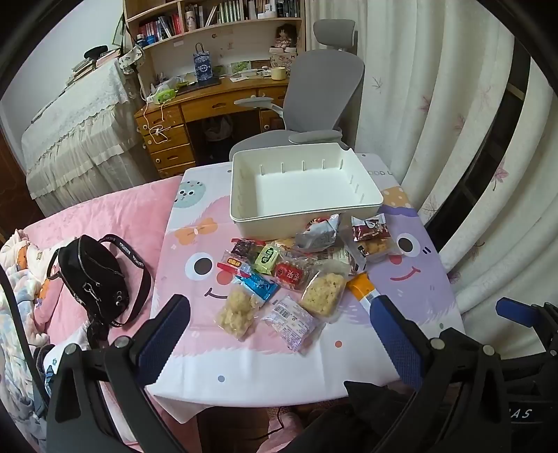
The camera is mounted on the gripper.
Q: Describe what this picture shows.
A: A robot gripper's black fingers reach toward assorted small snack packets lying beside a white bin on a colourful cloth, with a wooden desk, a grey chair and pale curtains in the background.
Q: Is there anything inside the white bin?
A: No, the white bin is empty.
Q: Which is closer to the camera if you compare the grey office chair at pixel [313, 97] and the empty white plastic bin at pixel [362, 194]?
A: The empty white plastic bin.
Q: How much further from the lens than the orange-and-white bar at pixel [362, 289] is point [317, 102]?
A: Approximately 48.0 cm.
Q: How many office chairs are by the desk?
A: Just one
